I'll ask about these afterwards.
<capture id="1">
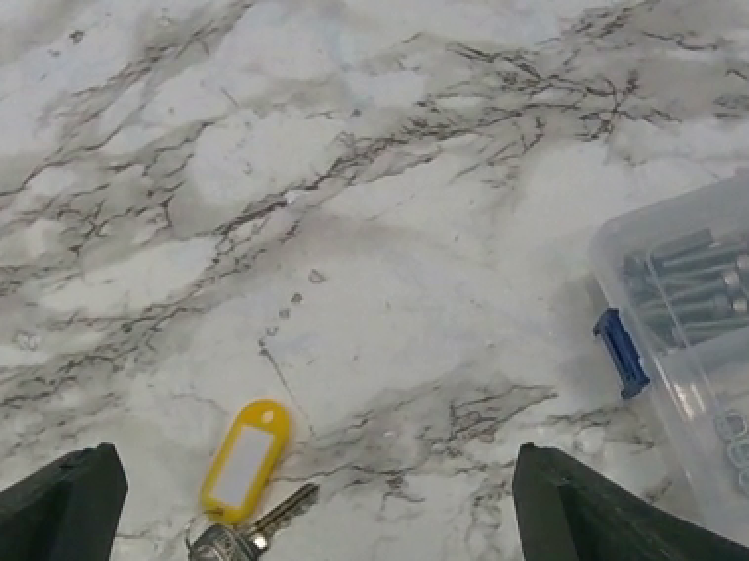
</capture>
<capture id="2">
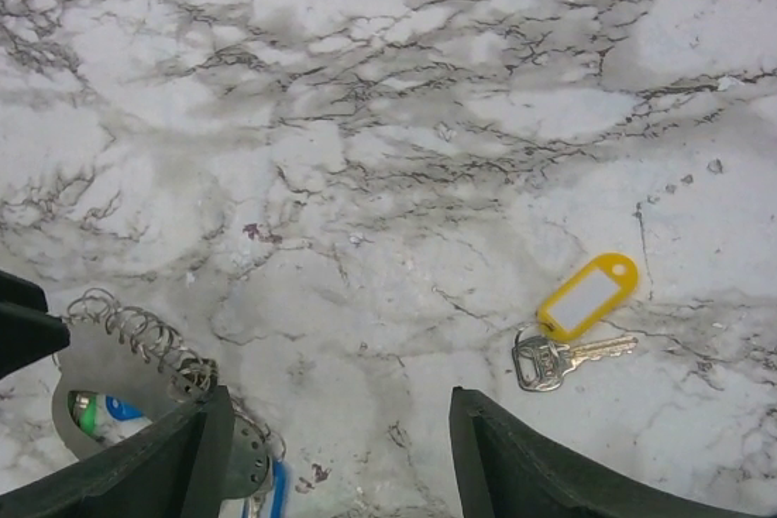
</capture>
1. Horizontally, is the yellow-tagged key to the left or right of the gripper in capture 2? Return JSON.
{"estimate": "right"}
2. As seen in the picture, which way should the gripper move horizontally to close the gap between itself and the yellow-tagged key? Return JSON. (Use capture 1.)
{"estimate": "left"}
